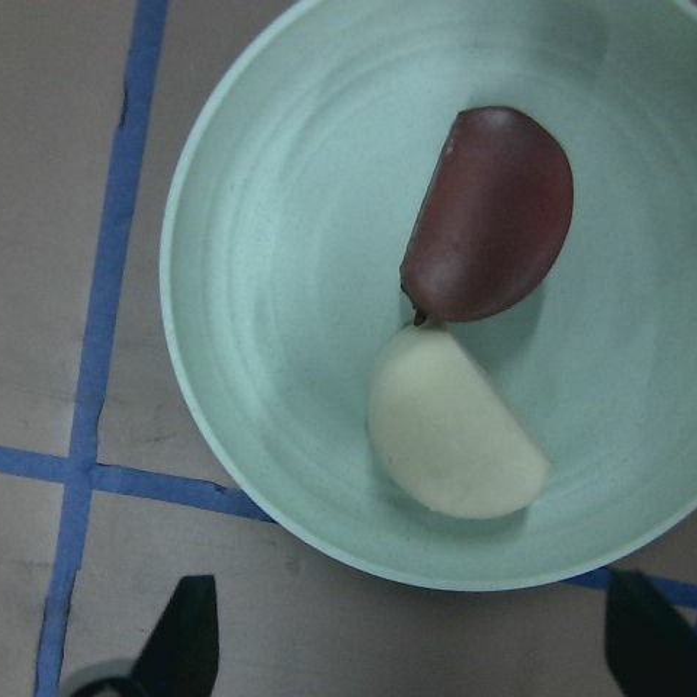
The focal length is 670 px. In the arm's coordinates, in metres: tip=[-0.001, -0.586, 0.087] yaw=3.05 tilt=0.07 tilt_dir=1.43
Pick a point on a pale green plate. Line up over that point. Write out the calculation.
Pale green plate: pixel (643, 363)
Where the gripper would land: (391, 476)
Gap right in the image ≈ 0.088 m
Gap up in the image ≈ 0.039 m
Image right, in the arm's axes = (cos(yaw), sin(yaw)) = (cos(3.05), sin(3.05)) = (-0.996, 0.091)
Image up, in the arm's axes = (-sin(yaw), cos(yaw)) = (-0.091, -0.996)
Move = gap right × image right + gap up × image up = 0.088 × (-0.996, 0.091) + 0.039 × (-0.091, -0.996) = (-0.091, -0.031) m
Target = tip + move = (-0.001, -0.586) + (-0.091, -0.031) = (-0.092, -0.617) m
Length of the move = √((-0.091)² + (-0.031)²) = 0.096 m
Lined up before the move (within 0.02 m)? 0.096 ≥ 0.02, so no
